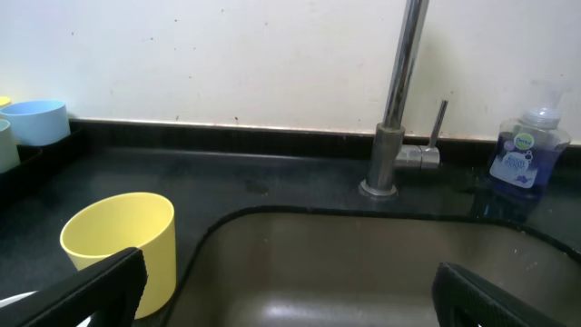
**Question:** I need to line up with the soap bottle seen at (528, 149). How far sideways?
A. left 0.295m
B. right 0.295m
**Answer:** B. right 0.295m

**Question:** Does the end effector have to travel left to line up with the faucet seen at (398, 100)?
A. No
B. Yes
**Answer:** A. No

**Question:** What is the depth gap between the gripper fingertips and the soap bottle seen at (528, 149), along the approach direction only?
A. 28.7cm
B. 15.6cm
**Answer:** A. 28.7cm

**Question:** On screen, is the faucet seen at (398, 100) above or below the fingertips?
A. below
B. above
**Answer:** B. above

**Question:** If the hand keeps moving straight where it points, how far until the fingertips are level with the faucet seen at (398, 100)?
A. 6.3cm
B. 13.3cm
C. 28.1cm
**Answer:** C. 28.1cm

